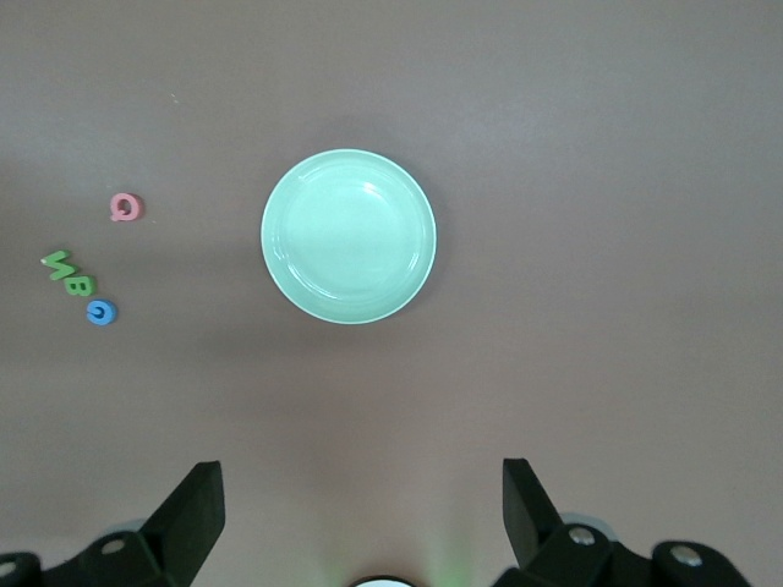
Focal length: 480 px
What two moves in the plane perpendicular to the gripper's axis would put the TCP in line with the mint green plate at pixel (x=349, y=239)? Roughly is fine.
4cm to the left, 8cm up
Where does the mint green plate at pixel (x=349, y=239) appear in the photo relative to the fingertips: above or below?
above
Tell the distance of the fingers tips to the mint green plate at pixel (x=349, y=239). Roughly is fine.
42cm
